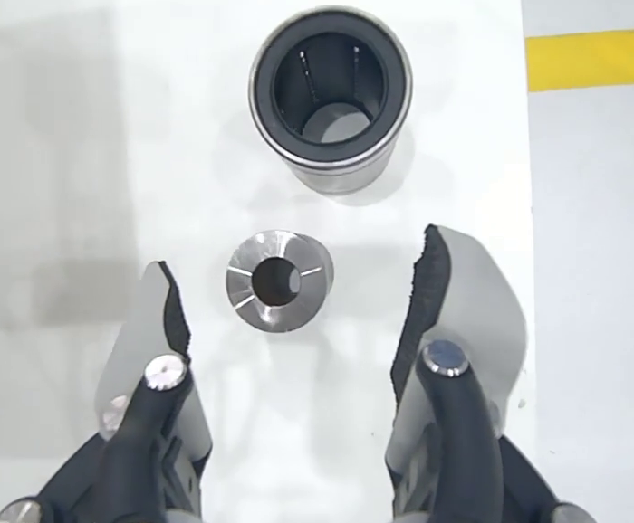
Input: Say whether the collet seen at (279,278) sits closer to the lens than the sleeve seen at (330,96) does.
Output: Yes.
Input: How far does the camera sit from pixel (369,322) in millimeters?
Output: 204
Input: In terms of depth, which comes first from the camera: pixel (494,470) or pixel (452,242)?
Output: pixel (494,470)
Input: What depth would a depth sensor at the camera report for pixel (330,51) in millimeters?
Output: 144
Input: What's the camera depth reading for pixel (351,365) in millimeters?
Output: 206
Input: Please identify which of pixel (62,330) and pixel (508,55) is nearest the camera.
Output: pixel (508,55)
